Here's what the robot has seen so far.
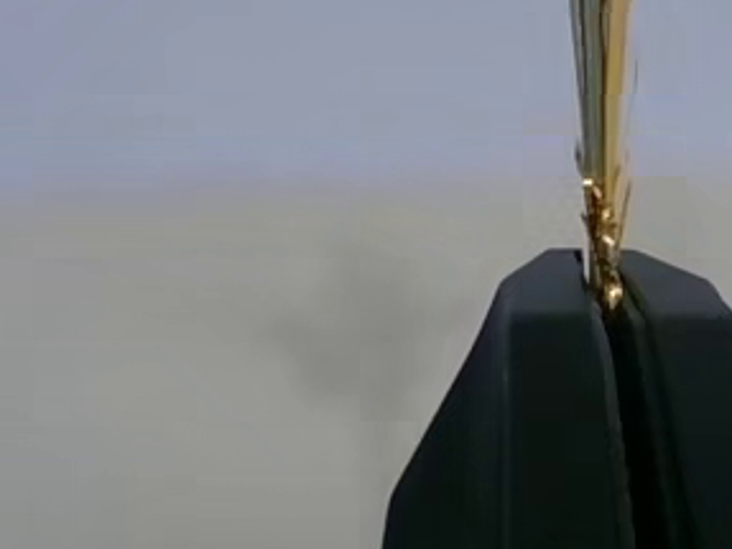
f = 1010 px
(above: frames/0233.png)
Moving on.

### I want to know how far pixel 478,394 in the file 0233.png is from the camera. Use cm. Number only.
7.2

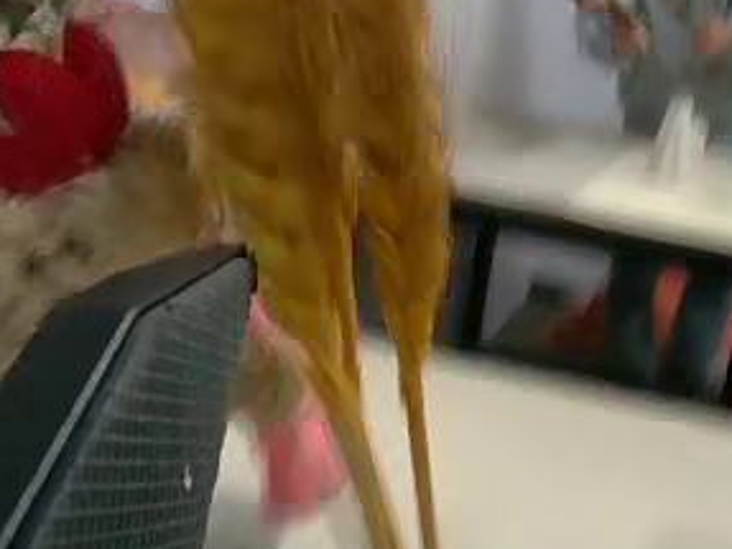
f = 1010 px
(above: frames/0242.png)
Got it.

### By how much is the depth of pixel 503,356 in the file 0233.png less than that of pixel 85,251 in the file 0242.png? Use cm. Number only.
11.1

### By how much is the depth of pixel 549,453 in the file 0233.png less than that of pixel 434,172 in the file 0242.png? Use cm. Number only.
9.4

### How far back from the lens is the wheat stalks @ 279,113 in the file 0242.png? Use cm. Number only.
13.2

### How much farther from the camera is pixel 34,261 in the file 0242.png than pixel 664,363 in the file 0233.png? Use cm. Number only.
11.5

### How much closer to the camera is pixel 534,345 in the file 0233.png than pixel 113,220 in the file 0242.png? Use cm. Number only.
10.9

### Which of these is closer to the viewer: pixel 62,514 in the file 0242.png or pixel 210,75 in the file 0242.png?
pixel 62,514 in the file 0242.png

